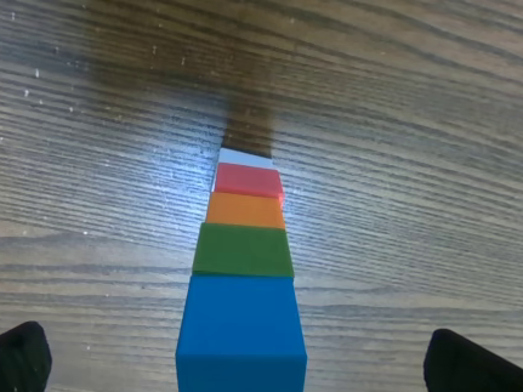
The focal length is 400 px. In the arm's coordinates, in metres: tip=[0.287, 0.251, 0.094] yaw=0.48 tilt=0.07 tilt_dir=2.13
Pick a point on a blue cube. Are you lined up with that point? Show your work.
Blue cube: pixel (242, 346)
Where the gripper would land: (236, 344)
Error right in the picture ≈ 0.001 m
Error up in the picture ≈ 0.008 m
Picture right, in the arm's axes = (cos(yaw), sin(yaw)) = (cos(0.48), sin(0.48)) = (0.887, 0.462)
Picture up, in the arm's axes = (-sin(yaw), cos(yaw)) = (-0.462, 0.887)
Move = error right × picture right + error up × picture up = 0.001 × (0.887, 0.462) + 0.008 × (-0.462, 0.887) = (-0.003, 0.008) m
Target = tip + move = (0.287, 0.251) + (-0.003, 0.008) = (0.284, 0.259) m
Distance to move = √((-0.003)² + 0.008²) = 0.009 m
Lined up (within 0.02 m)? 0.009 < 0.02, so yes
